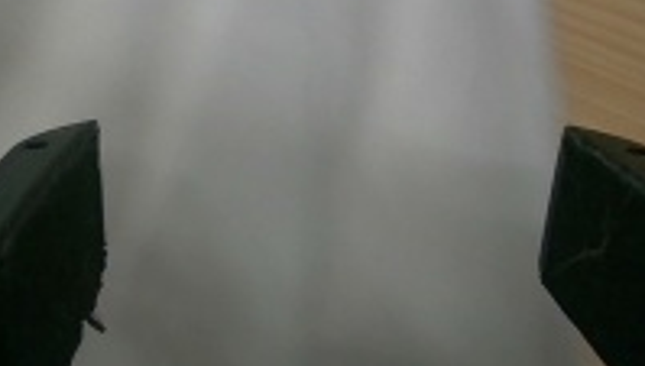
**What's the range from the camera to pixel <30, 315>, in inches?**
2.9 inches.

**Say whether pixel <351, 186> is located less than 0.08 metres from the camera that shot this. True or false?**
False.

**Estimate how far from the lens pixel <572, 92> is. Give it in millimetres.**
164 millimetres.

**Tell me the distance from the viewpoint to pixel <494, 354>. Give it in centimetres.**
13.3 centimetres.

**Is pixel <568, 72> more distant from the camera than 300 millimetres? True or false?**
False.

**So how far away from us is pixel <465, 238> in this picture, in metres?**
0.140 metres.

